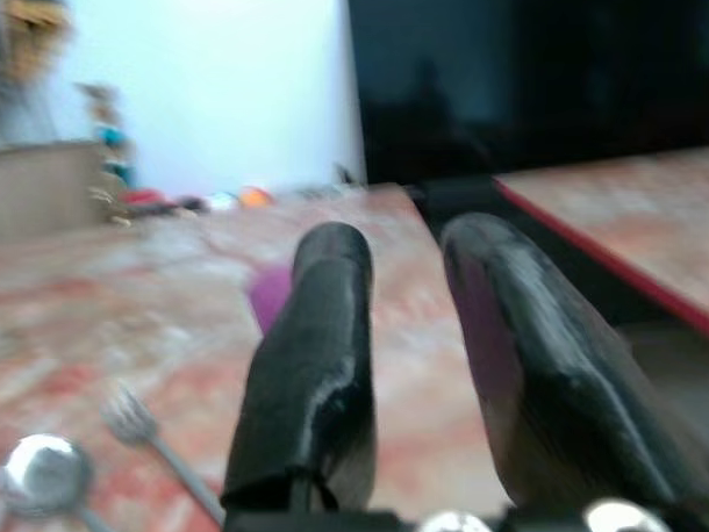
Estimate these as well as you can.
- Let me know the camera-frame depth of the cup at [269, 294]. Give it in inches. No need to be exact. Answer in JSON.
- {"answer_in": 10}
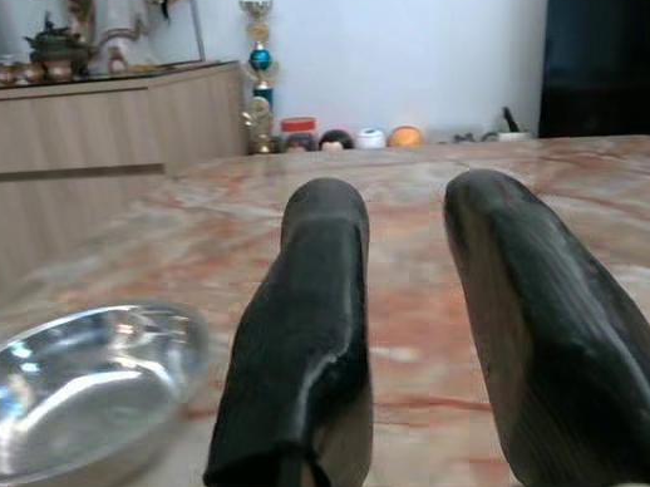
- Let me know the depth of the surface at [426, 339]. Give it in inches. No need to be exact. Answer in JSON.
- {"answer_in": 14}
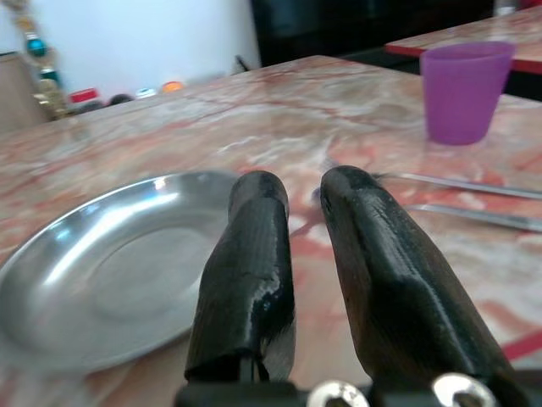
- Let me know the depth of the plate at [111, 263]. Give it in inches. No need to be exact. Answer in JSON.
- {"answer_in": 9}
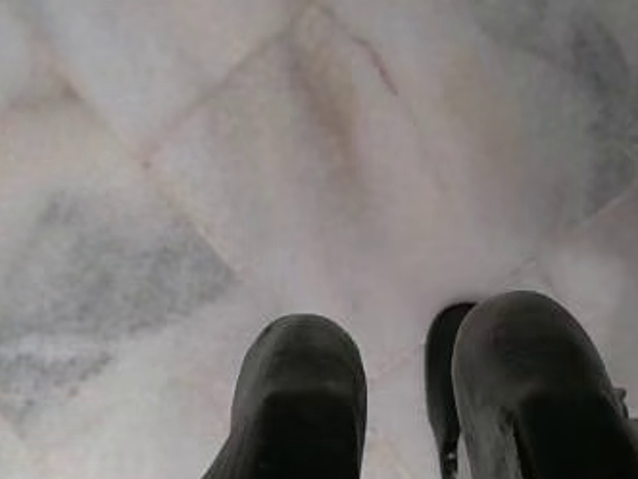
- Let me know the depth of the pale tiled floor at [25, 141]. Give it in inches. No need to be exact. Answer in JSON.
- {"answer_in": 27}
